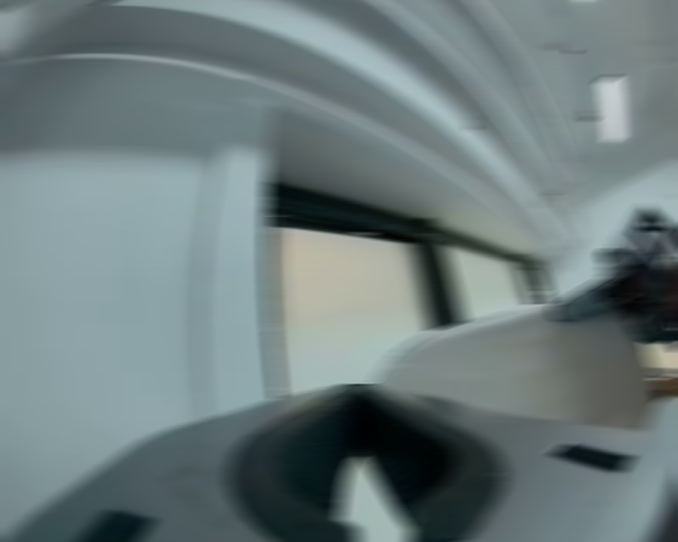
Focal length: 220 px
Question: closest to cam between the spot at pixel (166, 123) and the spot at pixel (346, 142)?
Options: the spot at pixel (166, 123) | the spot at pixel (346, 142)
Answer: the spot at pixel (166, 123)

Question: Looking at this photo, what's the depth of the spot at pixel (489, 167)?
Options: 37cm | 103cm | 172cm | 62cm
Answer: 103cm

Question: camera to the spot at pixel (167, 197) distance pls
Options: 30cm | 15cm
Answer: 30cm

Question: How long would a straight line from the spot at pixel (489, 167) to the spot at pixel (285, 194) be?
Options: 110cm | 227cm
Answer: 110cm

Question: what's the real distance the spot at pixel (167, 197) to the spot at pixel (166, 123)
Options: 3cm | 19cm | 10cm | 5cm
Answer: 19cm

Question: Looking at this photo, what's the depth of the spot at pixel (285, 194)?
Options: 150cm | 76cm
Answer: 76cm

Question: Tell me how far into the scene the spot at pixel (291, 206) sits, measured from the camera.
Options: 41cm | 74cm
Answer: 74cm

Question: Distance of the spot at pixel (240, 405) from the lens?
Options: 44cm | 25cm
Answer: 25cm

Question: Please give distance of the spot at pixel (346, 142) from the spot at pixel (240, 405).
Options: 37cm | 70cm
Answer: 70cm

